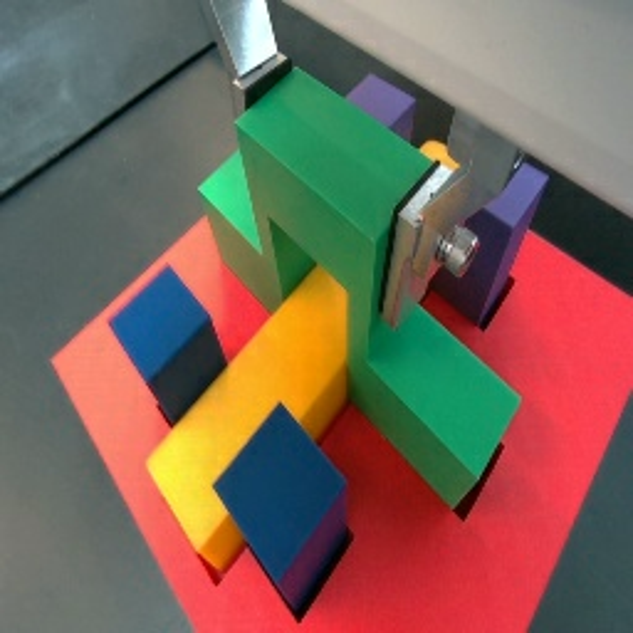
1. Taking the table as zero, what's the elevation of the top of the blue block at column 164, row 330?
Its top is 10.8 cm up.
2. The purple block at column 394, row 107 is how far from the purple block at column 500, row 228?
Estimated: 7.3 cm.
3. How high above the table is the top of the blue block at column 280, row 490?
Its top is 10.9 cm up.
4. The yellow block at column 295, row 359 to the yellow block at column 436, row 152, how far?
Looks like 12.4 cm.
